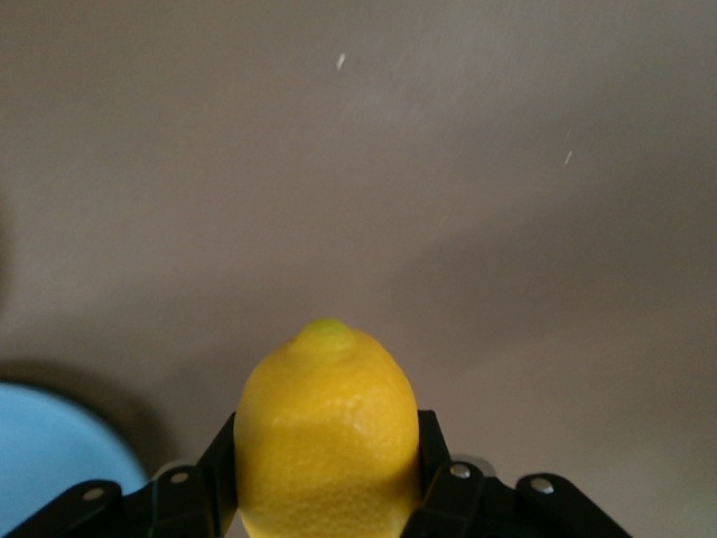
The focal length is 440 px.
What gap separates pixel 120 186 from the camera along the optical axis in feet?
0.844

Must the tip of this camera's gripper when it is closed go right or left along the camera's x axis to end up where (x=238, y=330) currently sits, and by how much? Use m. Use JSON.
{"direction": "left", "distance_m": 0.069}

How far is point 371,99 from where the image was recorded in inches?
10.41

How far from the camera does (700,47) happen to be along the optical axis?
0.281m

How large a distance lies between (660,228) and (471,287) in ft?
0.467

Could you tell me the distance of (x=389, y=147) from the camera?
0.890ft

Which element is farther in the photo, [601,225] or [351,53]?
[601,225]

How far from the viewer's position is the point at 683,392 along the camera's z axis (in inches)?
13.00

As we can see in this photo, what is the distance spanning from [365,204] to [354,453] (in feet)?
0.605

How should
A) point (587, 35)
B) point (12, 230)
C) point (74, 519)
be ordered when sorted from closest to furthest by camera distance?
point (74, 519), point (12, 230), point (587, 35)

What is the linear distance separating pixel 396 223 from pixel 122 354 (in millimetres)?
195

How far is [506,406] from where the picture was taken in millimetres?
315

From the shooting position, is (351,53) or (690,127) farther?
(690,127)

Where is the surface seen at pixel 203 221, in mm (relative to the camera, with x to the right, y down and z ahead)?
(-97, -30, 267)

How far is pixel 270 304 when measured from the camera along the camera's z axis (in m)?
0.281

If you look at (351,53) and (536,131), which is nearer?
(351,53)

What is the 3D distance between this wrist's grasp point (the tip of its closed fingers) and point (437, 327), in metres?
0.149

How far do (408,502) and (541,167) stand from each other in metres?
0.236

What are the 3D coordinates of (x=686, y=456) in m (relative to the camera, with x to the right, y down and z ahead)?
(0.258, 0.148, 0.341)

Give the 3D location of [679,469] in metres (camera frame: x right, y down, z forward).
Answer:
(0.254, 0.158, 0.343)

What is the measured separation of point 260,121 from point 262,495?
8.27 inches

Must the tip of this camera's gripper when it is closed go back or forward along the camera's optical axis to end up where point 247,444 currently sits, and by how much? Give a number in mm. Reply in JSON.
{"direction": "back", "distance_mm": 39}

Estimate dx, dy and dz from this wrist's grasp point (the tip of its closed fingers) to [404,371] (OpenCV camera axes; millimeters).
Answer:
(41, 10, 137)

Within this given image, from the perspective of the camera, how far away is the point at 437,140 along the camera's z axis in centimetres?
27.4

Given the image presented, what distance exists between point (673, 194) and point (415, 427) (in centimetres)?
28.0

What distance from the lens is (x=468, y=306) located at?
0.297m

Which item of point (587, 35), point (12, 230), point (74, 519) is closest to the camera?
point (74, 519)
